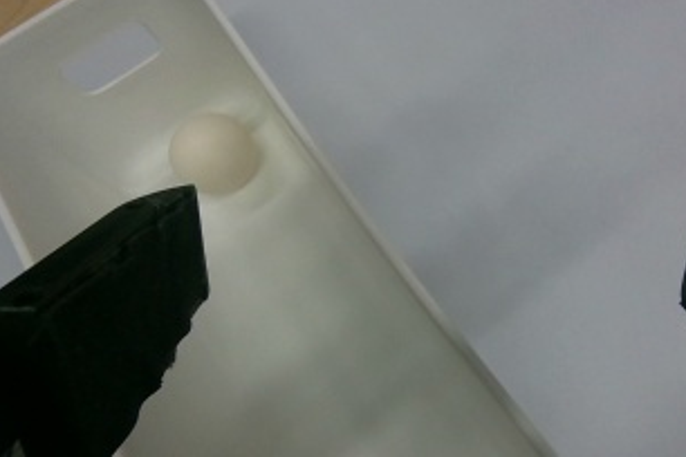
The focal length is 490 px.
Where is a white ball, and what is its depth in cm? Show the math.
Location: (211, 148)
Endpoints: (184, 124), (244, 185)
Size in pixels = √((244 - 184)² + (185 - 124)²) = 86 px
True size ≈ 4.1 cm
Depth = focal length × true size / size in pixels = 490 × 4.1 / 86 = 23.4 cm
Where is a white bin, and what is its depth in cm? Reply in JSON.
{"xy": [323, 370], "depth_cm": 22.1}
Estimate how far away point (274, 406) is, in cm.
21.7
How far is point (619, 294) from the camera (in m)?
0.220
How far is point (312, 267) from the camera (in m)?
0.237
